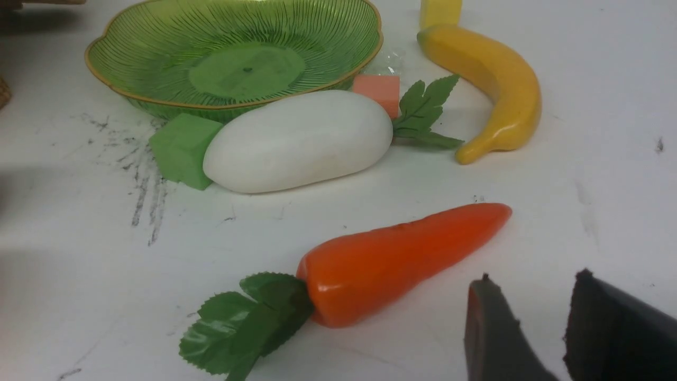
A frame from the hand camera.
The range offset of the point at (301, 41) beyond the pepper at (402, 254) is 24.0 cm.
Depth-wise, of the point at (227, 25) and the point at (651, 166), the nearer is the point at (651, 166).
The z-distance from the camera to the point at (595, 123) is 36.9 cm.
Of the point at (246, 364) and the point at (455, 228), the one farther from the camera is the point at (455, 228).
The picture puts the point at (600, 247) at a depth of 27.8 cm.
